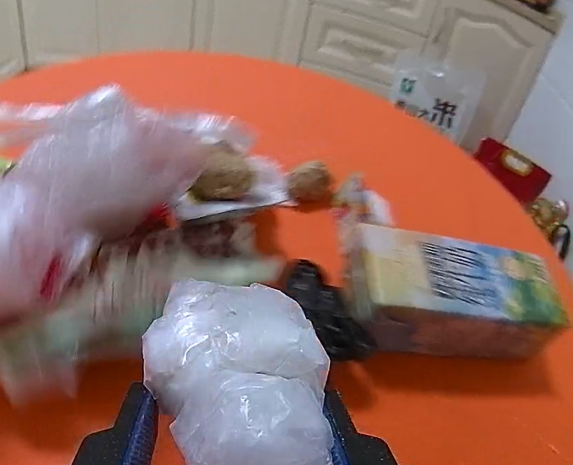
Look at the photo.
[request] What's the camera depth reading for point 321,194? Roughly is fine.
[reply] ~31 cm
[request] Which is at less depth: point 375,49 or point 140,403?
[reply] point 140,403
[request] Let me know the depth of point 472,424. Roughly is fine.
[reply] ~21 cm
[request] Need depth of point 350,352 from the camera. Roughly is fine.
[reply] ~21 cm
